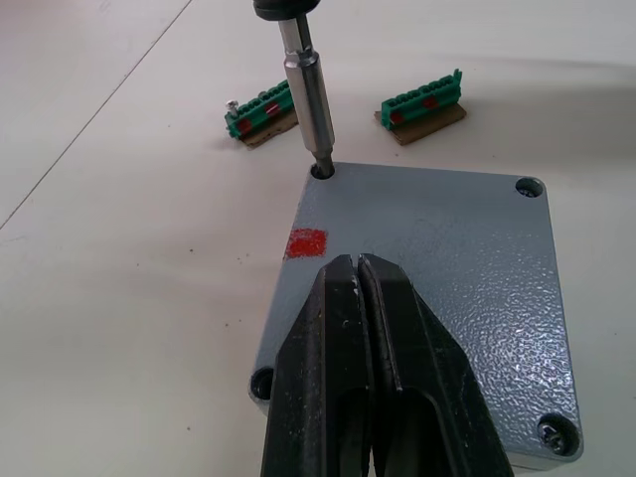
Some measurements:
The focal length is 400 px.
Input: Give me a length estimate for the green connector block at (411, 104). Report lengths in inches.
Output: Approx. 1.8 inches.
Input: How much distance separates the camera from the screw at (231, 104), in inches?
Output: Approx. 8.2 inches.
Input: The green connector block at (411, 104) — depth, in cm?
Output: Approx. 20.7 centimetres.
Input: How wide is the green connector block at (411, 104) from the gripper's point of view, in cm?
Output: Approx. 1.4 centimetres.
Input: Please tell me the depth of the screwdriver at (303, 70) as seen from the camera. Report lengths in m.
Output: Approx. 0.098 metres.
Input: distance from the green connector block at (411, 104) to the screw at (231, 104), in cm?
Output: Approx. 9.6 centimetres.
